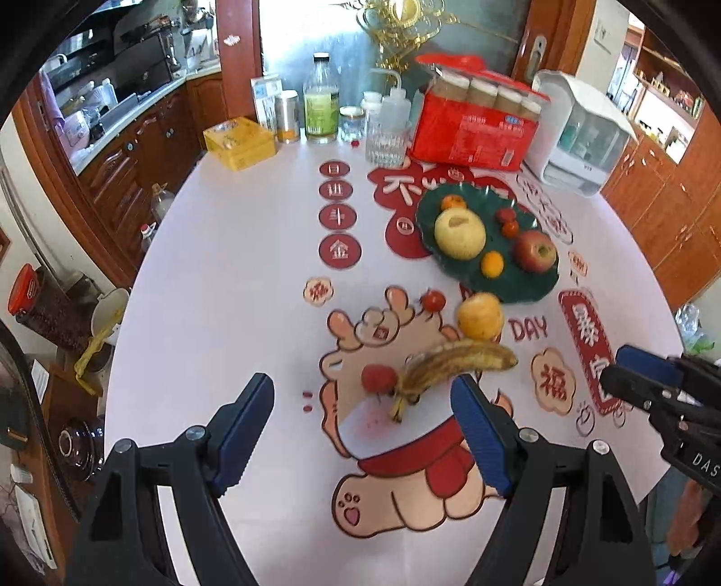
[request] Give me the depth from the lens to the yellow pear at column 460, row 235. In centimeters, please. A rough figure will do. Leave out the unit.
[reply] 32
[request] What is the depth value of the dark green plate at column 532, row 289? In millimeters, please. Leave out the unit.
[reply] 338
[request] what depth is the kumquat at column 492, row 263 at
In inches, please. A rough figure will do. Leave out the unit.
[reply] 13
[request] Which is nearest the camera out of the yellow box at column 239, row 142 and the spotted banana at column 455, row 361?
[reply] spotted banana
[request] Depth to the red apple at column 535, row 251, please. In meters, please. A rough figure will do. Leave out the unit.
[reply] 0.32
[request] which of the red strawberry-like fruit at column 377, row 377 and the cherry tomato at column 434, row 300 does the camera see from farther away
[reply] cherry tomato
